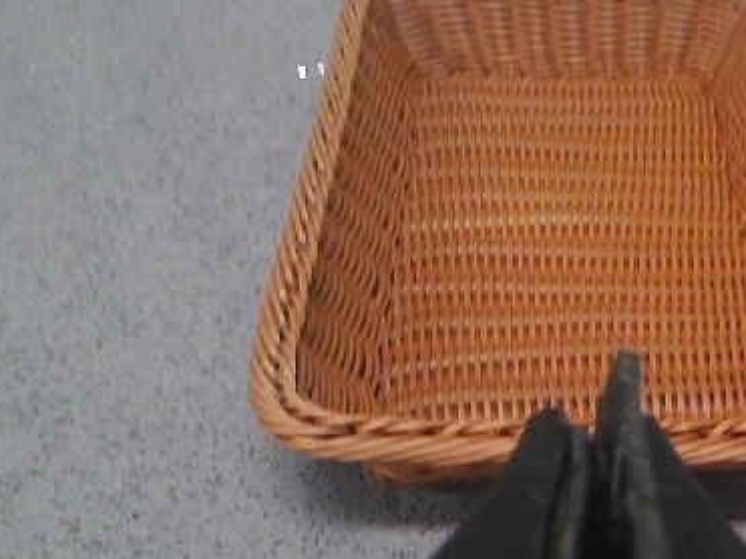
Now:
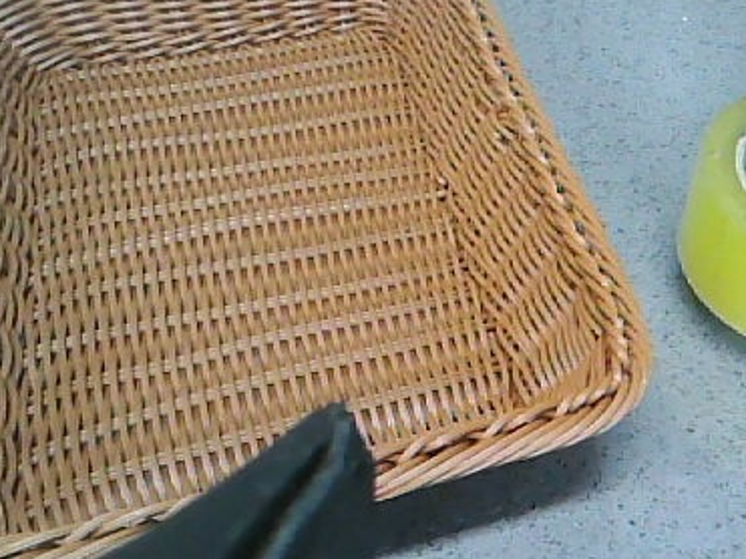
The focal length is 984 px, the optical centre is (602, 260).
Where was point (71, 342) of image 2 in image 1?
[428, 289]
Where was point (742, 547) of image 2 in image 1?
out of view
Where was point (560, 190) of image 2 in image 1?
out of view
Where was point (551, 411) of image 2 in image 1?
out of view
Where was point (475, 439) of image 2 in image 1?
out of view
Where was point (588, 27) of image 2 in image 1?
out of view
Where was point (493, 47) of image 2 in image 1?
out of view
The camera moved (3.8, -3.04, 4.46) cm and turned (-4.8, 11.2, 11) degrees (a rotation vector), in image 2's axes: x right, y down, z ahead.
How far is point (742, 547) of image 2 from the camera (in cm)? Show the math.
Same point in image 1: out of view, so can't triangulate
Estimated depth ≈ 34.8 cm
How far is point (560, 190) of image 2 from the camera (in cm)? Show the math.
Same point in image 1: out of view, so can't triangulate
Estimated depth ≈ 37.4 cm
